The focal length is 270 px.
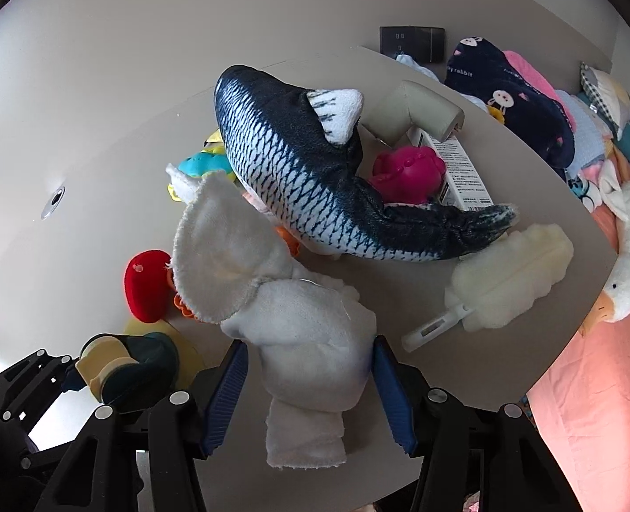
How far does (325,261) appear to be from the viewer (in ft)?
0.544

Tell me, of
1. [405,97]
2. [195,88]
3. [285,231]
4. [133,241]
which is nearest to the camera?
[285,231]

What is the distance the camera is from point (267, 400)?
12.9cm

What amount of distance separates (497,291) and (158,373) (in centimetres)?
17.7

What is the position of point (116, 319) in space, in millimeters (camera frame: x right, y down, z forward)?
(-152, 46, 162)

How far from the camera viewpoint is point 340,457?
0.098 metres

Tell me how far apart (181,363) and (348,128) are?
0.155 metres

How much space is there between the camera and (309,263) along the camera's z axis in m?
0.166

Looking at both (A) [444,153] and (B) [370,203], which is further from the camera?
(A) [444,153]

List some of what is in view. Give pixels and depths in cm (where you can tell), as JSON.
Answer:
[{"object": "cream fluffy duster", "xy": [511, 275], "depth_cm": 10.4}, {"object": "pink sheet", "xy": [594, 398]}, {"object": "large blue-and-white plush fish", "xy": [308, 178], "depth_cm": 11.7}, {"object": "grey bench", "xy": [101, 165], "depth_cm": 28.4}, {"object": "white cloth", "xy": [290, 319], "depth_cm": 9.9}]

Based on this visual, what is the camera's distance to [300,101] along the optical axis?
0.113m

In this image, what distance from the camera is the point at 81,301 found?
0.575ft

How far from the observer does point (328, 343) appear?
97 mm

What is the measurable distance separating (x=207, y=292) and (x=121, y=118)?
0.385m

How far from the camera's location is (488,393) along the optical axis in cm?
11.5

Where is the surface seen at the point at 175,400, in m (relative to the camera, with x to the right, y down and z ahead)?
(-0.043, 0.044, 0.066)

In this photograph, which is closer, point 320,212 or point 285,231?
point 320,212
